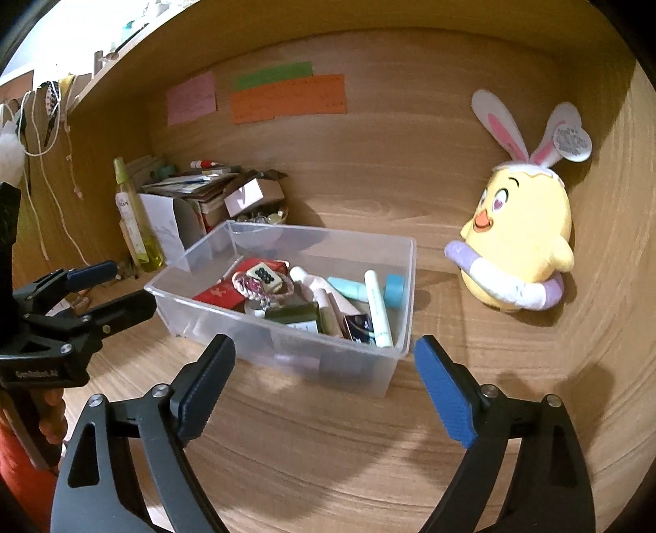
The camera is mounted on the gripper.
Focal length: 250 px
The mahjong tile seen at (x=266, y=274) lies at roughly 27.5 cm from the camera.
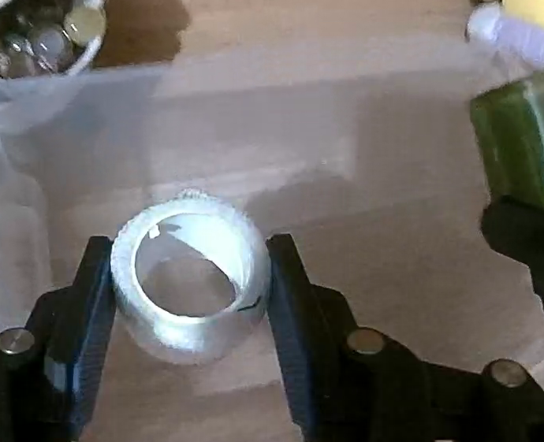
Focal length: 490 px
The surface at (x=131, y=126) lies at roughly 19.2 cm from the camera.
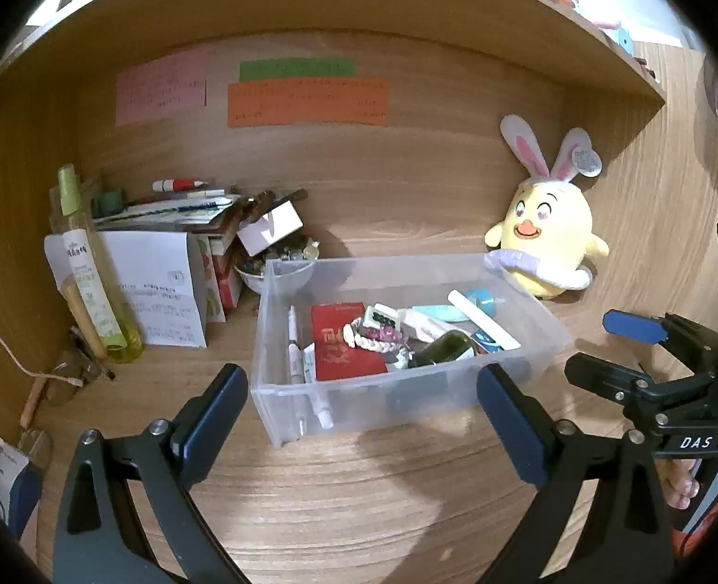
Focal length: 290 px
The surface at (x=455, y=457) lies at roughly 19.3 cm from the camera.
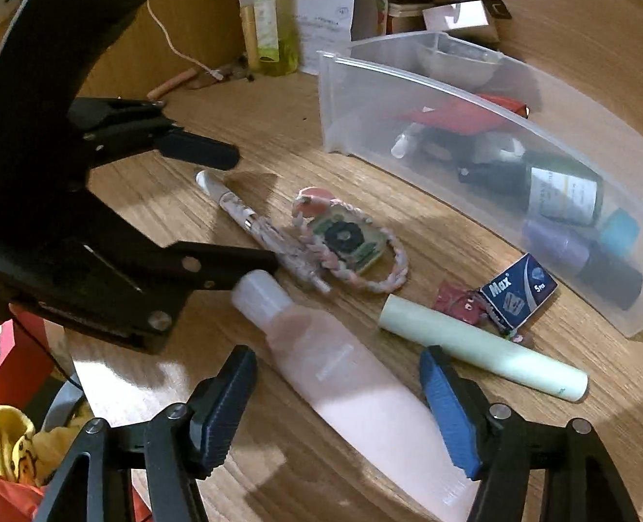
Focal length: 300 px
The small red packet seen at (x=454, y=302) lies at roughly 13.4 cm from the camera.
